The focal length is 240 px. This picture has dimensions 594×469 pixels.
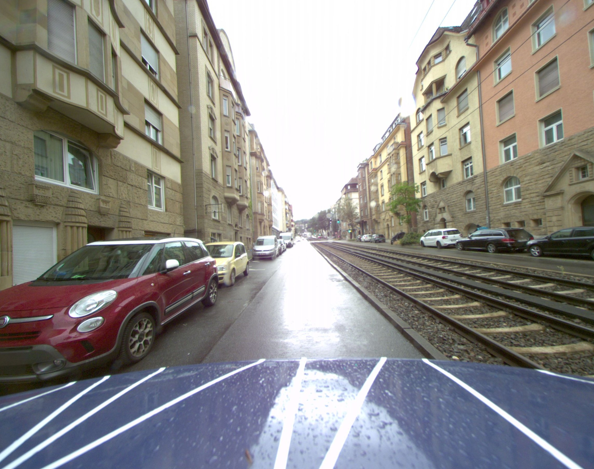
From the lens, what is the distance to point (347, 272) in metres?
10.7

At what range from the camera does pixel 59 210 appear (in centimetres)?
688

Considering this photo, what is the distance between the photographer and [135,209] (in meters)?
9.92

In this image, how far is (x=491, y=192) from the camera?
778 inches

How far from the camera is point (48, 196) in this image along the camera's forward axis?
6552 millimetres

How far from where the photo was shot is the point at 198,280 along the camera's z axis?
5.10m

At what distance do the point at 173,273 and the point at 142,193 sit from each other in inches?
329

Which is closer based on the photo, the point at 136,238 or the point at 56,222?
the point at 56,222

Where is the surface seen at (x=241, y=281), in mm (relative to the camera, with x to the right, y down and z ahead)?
(-2286, 1947, 9832)

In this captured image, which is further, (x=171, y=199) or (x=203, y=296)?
(x=171, y=199)

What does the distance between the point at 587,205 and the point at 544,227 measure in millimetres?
2382

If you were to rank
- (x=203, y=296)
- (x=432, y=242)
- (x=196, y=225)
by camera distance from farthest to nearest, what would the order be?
1. (x=432, y=242)
2. (x=196, y=225)
3. (x=203, y=296)

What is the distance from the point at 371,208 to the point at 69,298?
5745 cm

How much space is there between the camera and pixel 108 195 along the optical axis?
28.2 feet

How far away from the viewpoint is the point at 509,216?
59.1 ft

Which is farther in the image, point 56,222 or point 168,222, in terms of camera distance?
point 168,222

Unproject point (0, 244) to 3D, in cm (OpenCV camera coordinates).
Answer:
(-649, 23, 539)

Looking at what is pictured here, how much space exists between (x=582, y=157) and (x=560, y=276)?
11.5 metres

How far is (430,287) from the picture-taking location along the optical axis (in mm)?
7081

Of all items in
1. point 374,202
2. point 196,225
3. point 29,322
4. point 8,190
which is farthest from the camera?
point 374,202

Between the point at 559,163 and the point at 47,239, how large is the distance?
81.3ft

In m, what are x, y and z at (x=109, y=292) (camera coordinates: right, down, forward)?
(-2.38, 0.74, 3.08)

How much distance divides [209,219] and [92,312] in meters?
15.3
